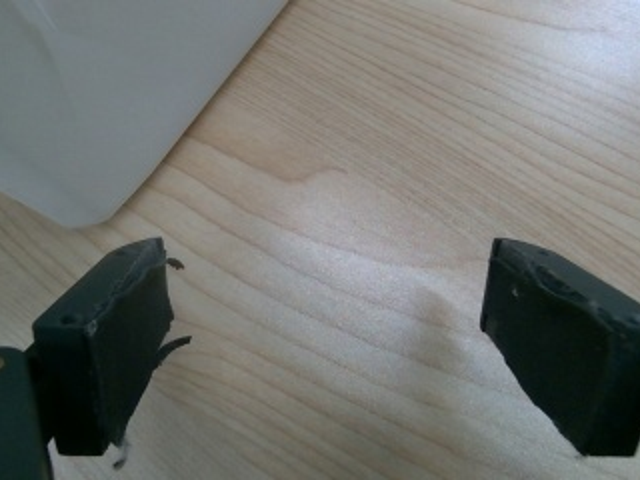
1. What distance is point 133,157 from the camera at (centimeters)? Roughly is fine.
12 centimeters.
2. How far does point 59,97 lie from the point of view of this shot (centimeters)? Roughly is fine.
9 centimeters.
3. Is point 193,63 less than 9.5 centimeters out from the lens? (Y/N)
N.
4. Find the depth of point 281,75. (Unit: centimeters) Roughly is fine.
15 centimeters.
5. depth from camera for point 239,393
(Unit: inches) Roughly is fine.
5 inches.
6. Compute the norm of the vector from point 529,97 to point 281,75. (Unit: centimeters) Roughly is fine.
8 centimeters.
